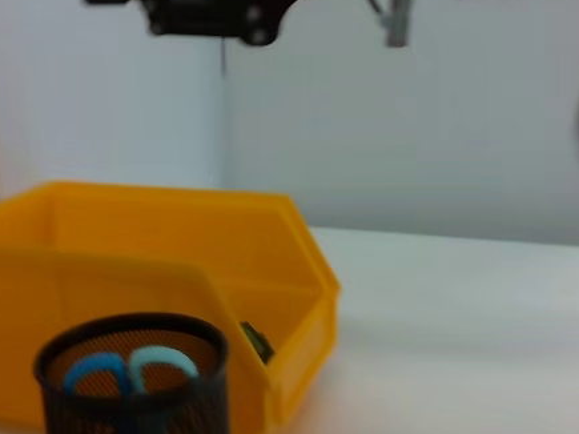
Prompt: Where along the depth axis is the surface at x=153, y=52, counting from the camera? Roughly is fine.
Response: About 72 cm

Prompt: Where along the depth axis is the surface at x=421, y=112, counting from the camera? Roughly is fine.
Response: About 84 cm

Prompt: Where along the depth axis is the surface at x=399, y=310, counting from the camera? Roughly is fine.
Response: About 64 cm

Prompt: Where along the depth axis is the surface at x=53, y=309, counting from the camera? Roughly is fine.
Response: About 44 cm

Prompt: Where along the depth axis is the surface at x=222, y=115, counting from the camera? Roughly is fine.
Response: About 89 cm

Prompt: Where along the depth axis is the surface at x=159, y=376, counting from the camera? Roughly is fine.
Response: About 38 cm

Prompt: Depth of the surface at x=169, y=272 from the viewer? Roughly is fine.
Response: About 41 cm

